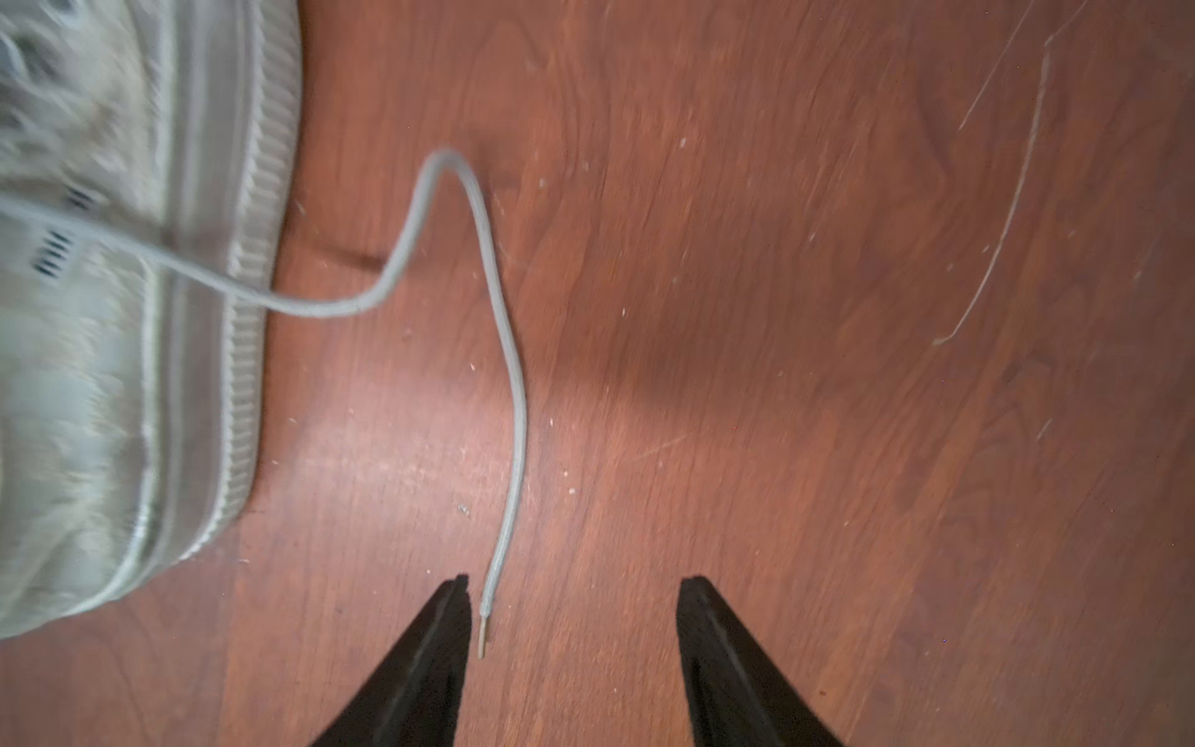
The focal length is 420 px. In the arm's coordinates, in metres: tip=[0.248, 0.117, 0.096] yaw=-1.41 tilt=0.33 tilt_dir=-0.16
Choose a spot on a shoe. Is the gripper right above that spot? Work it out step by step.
Shoe: at (151, 91)
Spot straight below the gripper: (558, 460)
Gap right in the picture: about -0.111 m
Gap up in the picture: about 0.115 m
Picture right, in the arm's axes = (cos(yaw), sin(yaw)) = (cos(-1.41), sin(-1.41)) = (0.160, -0.987)
Picture up, in the arm's axes = (-sin(yaw), cos(yaw)) = (0.987, 0.160)
Move = gap right * picture right + gap up * picture up = -0.111 * (0.160, -0.987) + 0.115 * (0.987, 0.160) = (0.096, 0.128) m
New position = tip + move = (0.248, 0.117) + (0.096, 0.128) = (0.344, 0.245) m
Length of the move = sqrt(0.096^2 + 0.128^2) = 0.160 m
Lined up (within 0.02 m)? 0.160 >= 0.02, so no
